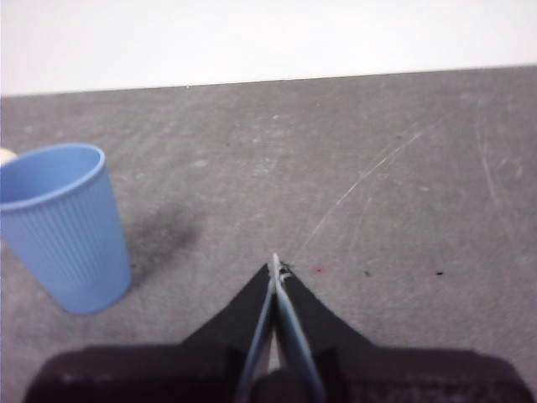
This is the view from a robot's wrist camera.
What is the distance that the fingertips are from the cup at x=61, y=225? A rough figure will do. ~16 centimeters
